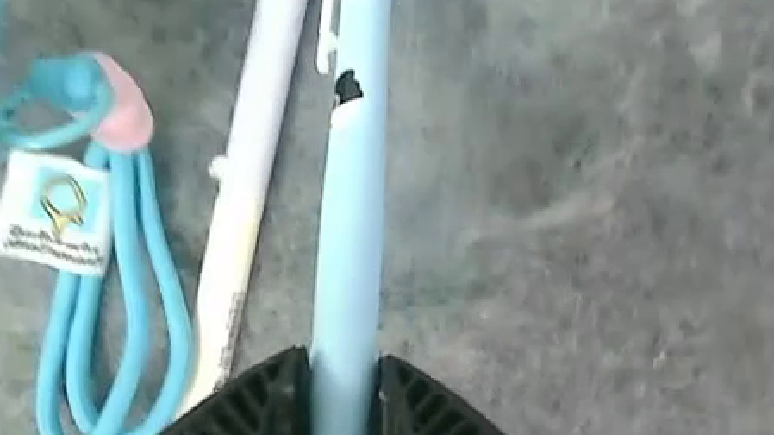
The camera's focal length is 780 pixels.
<question>Dragging a cursor across the photo from the right edge to the left edge, which would it pass first, the white tag at (52, 220) or the white pen at (243, 171)?
a. the white pen
b. the white tag</question>
<answer>a.</answer>
<question>In a depth visualization where nearer surfaces are drawn brighter, which would appear darker, the light blue pen at (338, 390) or the white tag at (52, 220)?
a. the light blue pen
b. the white tag</question>
<answer>b.</answer>
<question>After rotating the photo 90 degrees clockwise, is the light blue pen at (338, 390) lower or higher than the white tag at (52, 220)?
a. lower
b. higher</question>
<answer>a.</answer>
<question>Sorting by position in the frame with the highest in the image listed first, which of the white pen at (243, 171) or the light blue pen at (338, 390) comes first?
a. the light blue pen
b. the white pen</question>
<answer>b.</answer>
<question>Would the white pen at (243, 171) need a longer hook than the light blue pen at (338, 390) to pull it in to the camera?
a. no
b. yes</question>
<answer>b.</answer>
